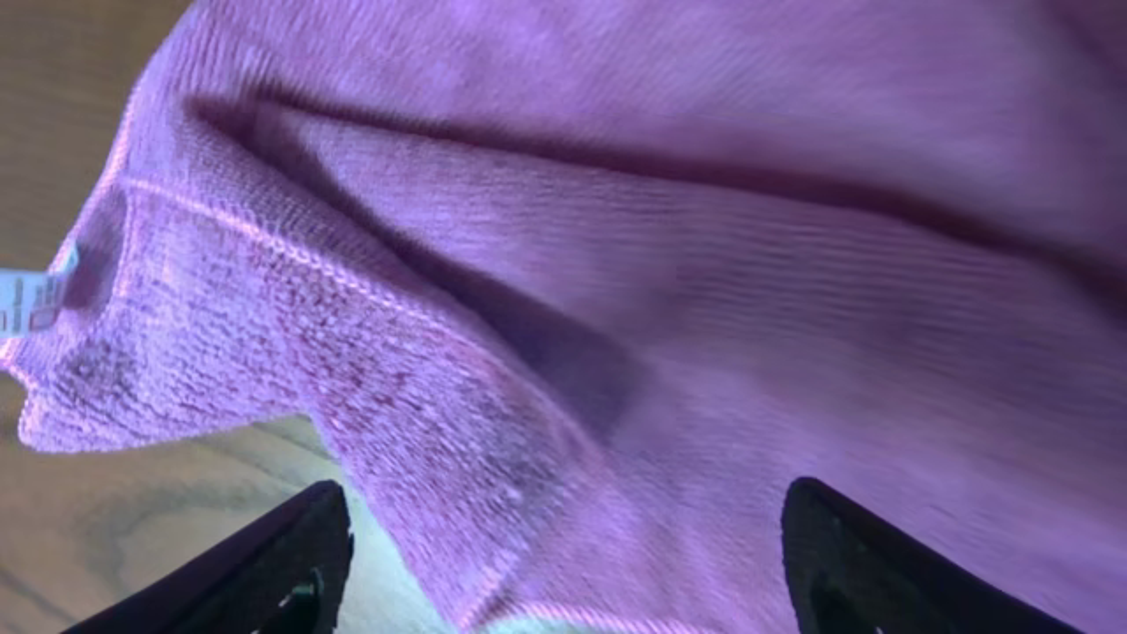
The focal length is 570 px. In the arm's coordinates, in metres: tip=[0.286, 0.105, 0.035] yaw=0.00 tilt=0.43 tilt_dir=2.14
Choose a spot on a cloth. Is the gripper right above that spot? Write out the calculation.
Cloth: pixel (647, 256)
Where the gripper would land: (603, 444)
Error right in the image ≈ 0.009 m
Error up in the image ≈ 0.046 m
Image right, in the arm's axes = (cos(yaw), sin(yaw)) = (cos(0.00), sin(0.00)) = (1.000, 0.000)
Image up, in the arm's axes = (-sin(yaw), cos(yaw)) = (0.000, 1.000)
Move = error right × image right + error up × image up = 0.009 × (1.000, 0.000) + 0.046 × (0.000, 1.000) = (0.009, 0.046) m
Goal = tip + move = (0.286, 0.105) + (0.009, 0.046) = (0.295, 0.151) m
Length of the move = √(0.009² + 0.046²) = 0.047 m
Lined up (within 0.02 m)? 0.047 ≥ 0.02, so no
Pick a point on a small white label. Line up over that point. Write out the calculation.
Small white label: pixel (32, 291)
Where the gripper would land: (603, 444)
Error right in the image ≈ -0.162 m
Error up in the image ≈ 0.035 m
Image right, in the arm's axes = (cos(yaw), sin(yaw)) = (cos(0.00), sin(0.00)) = (1.000, 0.000)
Image up, in the arm's axes = (-sin(yaw), cos(yaw)) = (0.000, 1.000)
Move = error right × image right + error up × image up = -0.162 × (1.000, 0.000) + 0.035 × (0.000, 1.000) = (-0.162, 0.035) m
Goal = tip + move = (0.286, 0.105) + (-0.162, 0.035) = (0.124, 0.140) m
Length of the move = √((-0.162)² + 0.035²) = 0.166 m
Lined up before the move (within 0.02 m)? 0.166 ≥ 0.02, so no
